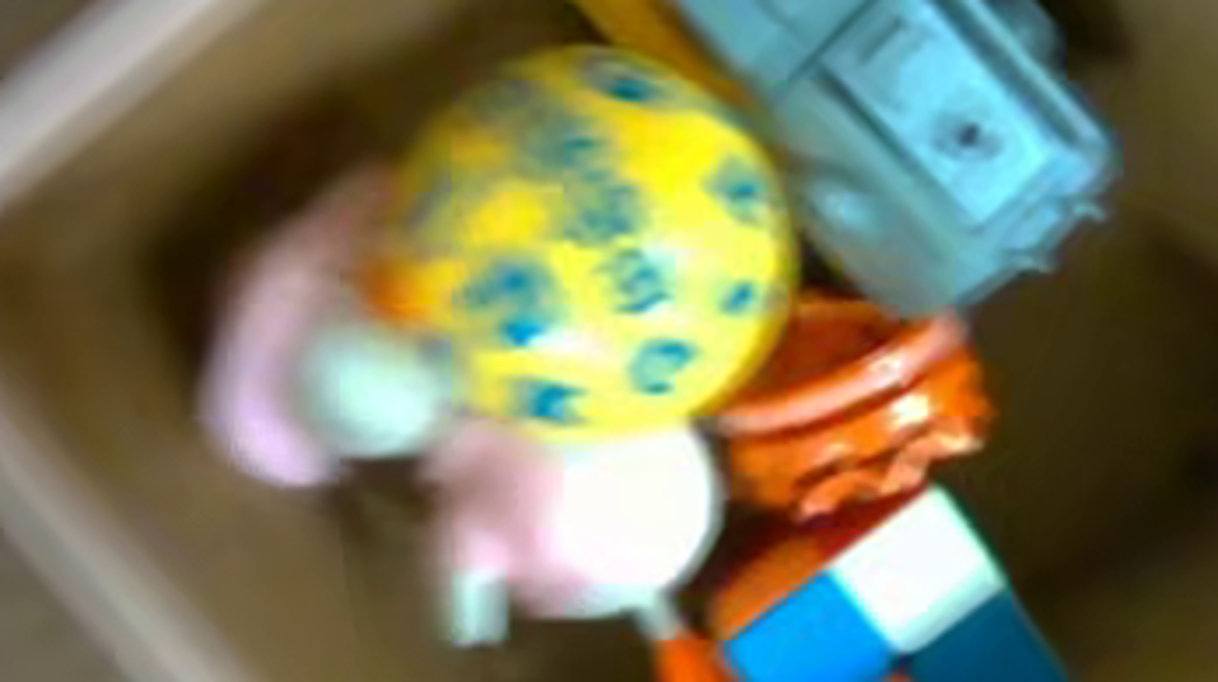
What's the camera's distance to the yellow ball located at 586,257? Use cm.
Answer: 17.1 cm
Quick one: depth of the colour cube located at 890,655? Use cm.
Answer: 21.4 cm
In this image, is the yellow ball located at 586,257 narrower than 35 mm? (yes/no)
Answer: No
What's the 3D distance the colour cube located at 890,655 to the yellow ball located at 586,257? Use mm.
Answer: 98 mm
